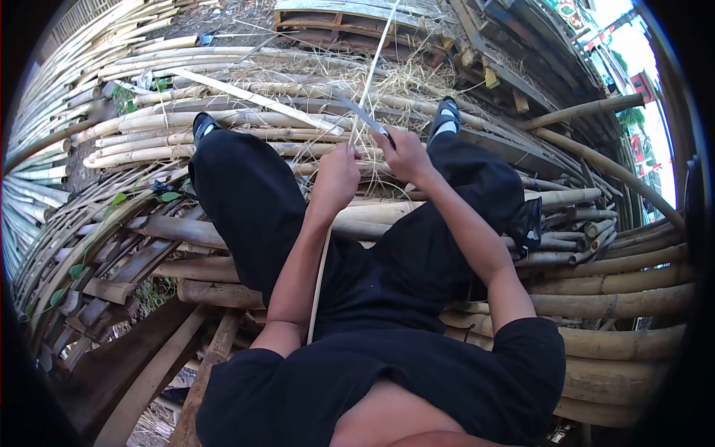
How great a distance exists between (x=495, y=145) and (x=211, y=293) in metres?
1.177

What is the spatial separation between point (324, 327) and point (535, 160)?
1.269 meters

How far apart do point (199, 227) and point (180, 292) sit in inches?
8.07

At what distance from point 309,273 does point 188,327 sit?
447mm

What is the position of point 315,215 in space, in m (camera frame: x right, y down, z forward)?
(-0.053, 0.002, 0.319)

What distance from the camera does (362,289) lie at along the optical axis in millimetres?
387

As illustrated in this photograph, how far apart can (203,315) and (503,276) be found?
0.741 metres

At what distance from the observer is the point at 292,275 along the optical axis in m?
0.330

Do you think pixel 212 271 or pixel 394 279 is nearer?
pixel 394 279

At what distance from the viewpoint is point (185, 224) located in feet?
1.399

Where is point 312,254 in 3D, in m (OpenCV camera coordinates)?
(-0.059, 0.060, 0.329)

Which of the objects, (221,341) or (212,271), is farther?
(212,271)

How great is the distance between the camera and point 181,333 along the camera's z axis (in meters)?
0.403

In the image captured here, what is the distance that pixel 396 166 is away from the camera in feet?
1.221

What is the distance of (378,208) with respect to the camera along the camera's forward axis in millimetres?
607

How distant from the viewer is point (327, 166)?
1.087ft

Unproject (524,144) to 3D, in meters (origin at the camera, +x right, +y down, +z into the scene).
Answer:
(0.921, -0.377, 0.929)

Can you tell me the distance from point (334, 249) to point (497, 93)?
163.2cm

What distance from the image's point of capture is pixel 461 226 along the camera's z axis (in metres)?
0.355

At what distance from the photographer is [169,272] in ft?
1.509
